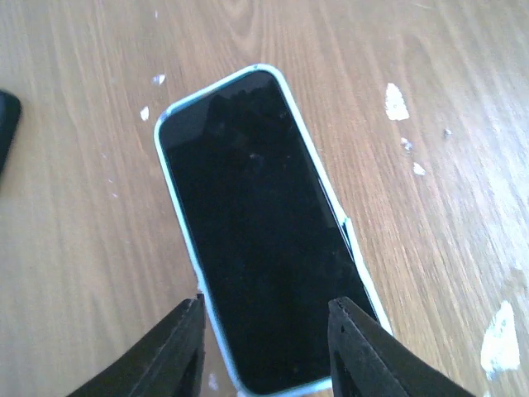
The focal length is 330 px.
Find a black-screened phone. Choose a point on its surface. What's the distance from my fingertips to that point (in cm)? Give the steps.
Where the fingertips would meet: pixel (265, 318), depth ≈ 9.5 cm
Black-screened phone: pixel (256, 223), depth ≈ 15.6 cm
Ahead = object depth - fingertip depth = 15.6 - 9.5 = 6.1 cm
Right of the fingertips ≈ -0.4 cm
Down from the fingertips ≈ -2.4 cm
Total distance = √(ahead² + right² + down²) = √(6.1² + (-0.4)² + (-2.4)²) = 6.6 cm
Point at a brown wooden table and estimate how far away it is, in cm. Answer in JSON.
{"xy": [438, 198], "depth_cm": 14.2}
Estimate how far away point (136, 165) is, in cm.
19.1
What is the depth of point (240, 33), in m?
0.18
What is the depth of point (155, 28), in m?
0.20
